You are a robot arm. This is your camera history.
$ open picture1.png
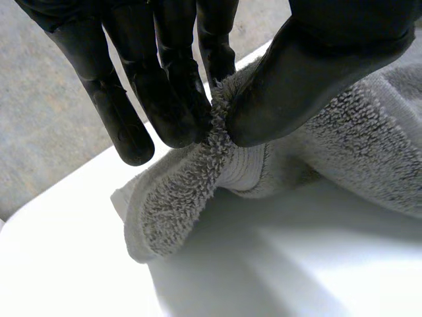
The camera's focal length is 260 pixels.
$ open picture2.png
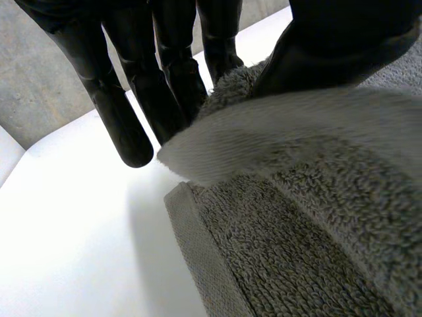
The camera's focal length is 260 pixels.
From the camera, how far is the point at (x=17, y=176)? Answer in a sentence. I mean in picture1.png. The camera is separated from the point at (x=17, y=176) by 59.3 centimetres.
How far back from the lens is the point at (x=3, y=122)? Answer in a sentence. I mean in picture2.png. The image puts the point at (x=3, y=122) at a depth of 48.3 centimetres.
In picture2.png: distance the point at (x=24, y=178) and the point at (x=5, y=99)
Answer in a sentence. Measured in 3D, the distance from the point at (x=24, y=178) to the point at (x=5, y=99) is 18.3 centimetres.
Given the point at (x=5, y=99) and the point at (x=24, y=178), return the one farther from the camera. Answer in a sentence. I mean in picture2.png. Seen from the camera, of the point at (x=5, y=99) and the point at (x=24, y=178) the further one is the point at (x=5, y=99).
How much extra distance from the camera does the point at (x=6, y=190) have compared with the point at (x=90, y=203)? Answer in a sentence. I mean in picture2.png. The camera's distance to the point at (x=6, y=190) is greater than its distance to the point at (x=90, y=203) by 10.2 centimetres.
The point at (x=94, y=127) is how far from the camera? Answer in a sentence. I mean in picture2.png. From the lens, the point at (x=94, y=127) is about 44.7 centimetres away.
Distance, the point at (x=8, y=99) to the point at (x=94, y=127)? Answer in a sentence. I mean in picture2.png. The distance of the point at (x=8, y=99) from the point at (x=94, y=127) is about 17.9 centimetres.
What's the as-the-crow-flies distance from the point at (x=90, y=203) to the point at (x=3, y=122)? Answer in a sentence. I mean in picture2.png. In the real scene, the point at (x=90, y=203) and the point at (x=3, y=122) are separated by 35.2 centimetres, point to point.
